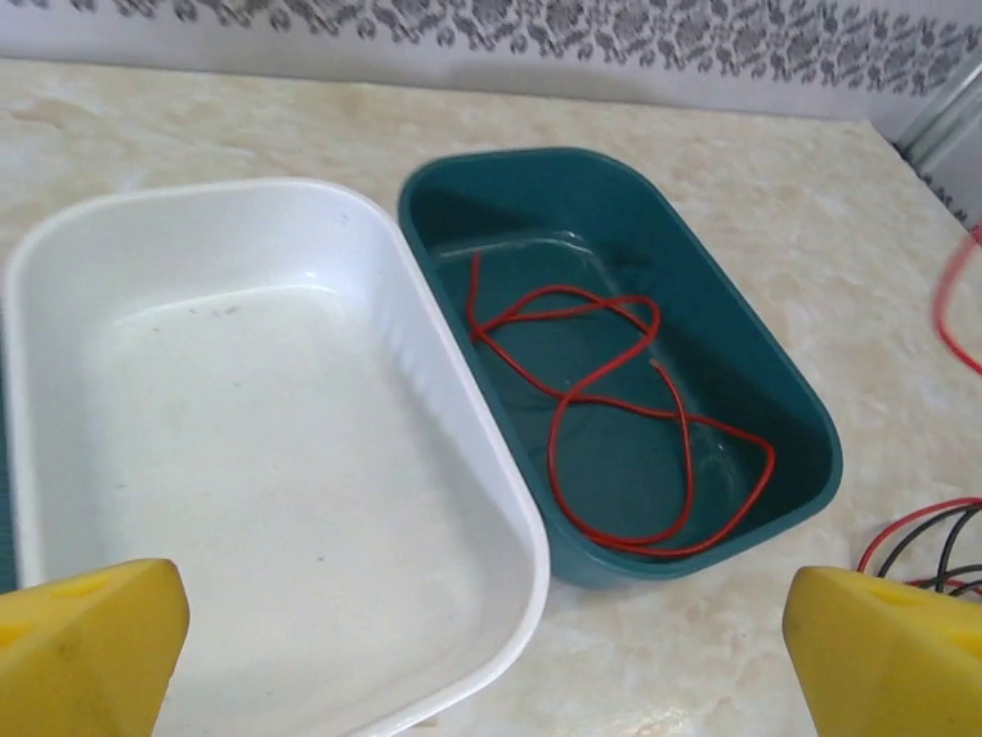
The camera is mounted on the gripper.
[INFO] end effector to the white tray at pixel [232, 462] axial (millimeters): 160
[INFO] L/R offset from the fingertips to the teal tray at pixel [767, 386] (millimeters; use signs: + is right): 148
[INFO] sideways offset of the white tray at pixel [232, 462] from fingertips (millimeters; positive means right): -116
[INFO] fingers to the teal tray at pixel [767, 386] forward along the gripper's axis (millimeters): 211
